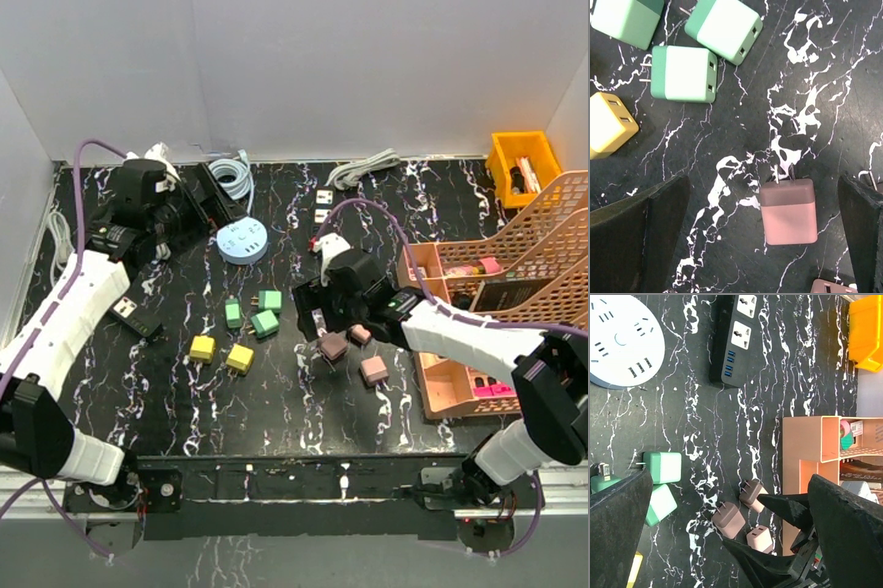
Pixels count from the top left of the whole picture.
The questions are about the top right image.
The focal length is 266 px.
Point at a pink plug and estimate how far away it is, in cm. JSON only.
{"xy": [789, 210], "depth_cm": 19.7}
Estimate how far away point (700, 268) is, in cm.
24.2
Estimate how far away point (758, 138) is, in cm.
22.4
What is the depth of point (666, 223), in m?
0.118
